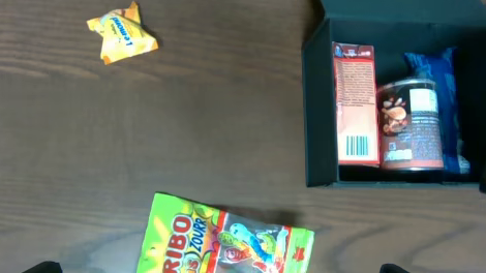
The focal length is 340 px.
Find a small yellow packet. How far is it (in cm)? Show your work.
Pixel: (129, 41)
Endpoints: (113, 11), (131, 56)
Span in the image = sqrt((131 - 113)^2 + (56 - 11)^2) = 48 px
Physical span ≈ 5.8 cm
Depth = focal length * physical span / span in the image = 340 * 5.8 / 48 = 41.1 cm
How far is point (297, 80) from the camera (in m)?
0.43
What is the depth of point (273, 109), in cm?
42.4
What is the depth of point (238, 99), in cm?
42.1
